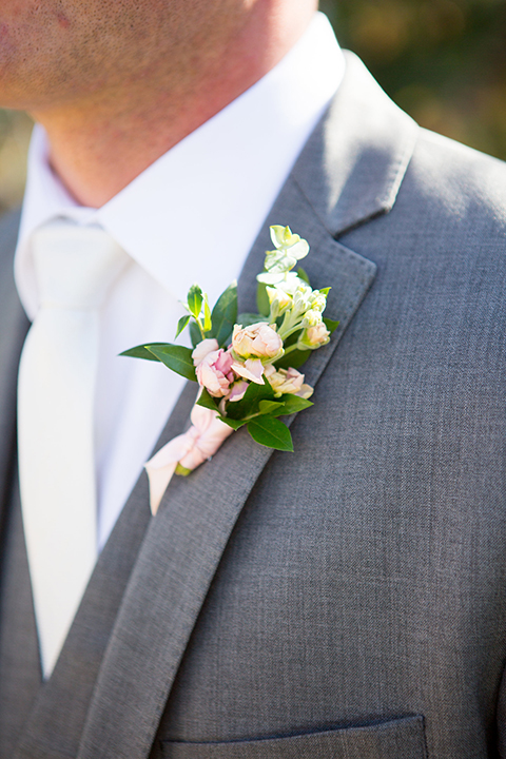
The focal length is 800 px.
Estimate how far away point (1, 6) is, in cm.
31.9
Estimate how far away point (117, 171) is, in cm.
36.8
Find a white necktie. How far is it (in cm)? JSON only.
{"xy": [62, 422], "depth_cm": 35.8}
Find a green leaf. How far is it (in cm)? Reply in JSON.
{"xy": [225, 314], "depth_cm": 30.3}
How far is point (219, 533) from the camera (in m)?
0.30
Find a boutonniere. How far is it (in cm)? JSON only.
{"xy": [244, 361], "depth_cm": 28.5}
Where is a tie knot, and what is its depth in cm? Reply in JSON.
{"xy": [75, 266], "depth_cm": 37.1}
